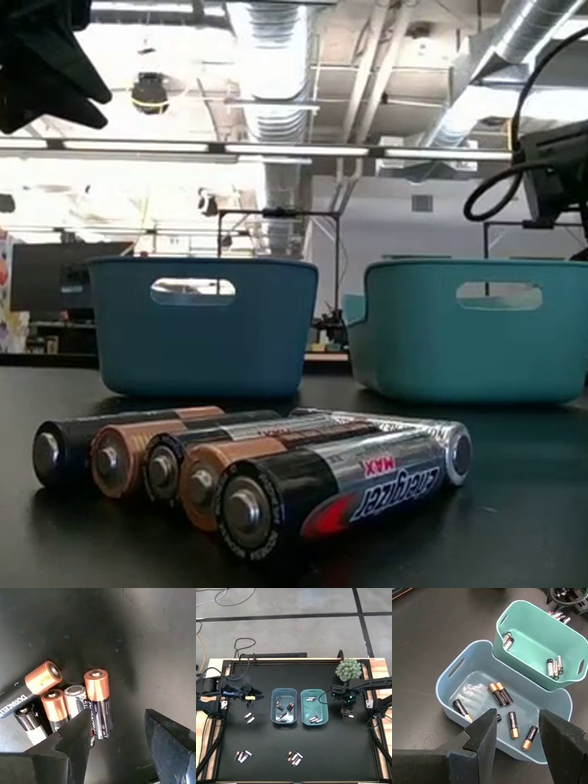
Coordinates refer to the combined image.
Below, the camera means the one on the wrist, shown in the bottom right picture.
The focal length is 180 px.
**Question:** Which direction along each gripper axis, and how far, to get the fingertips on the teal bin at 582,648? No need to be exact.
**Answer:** 173 mm to the right, then 3 mm up, then 314 mm forward

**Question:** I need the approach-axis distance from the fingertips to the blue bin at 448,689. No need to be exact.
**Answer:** 173 mm

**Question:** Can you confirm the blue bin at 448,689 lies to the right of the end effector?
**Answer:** no

